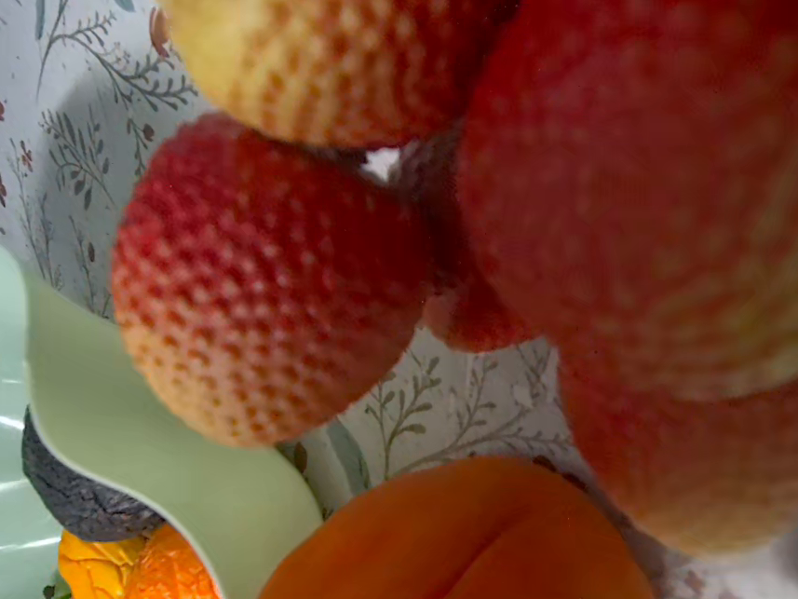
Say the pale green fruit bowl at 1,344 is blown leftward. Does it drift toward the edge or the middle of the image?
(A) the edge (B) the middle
(A) the edge
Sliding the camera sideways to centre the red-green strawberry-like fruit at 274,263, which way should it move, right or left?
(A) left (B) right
(A) left
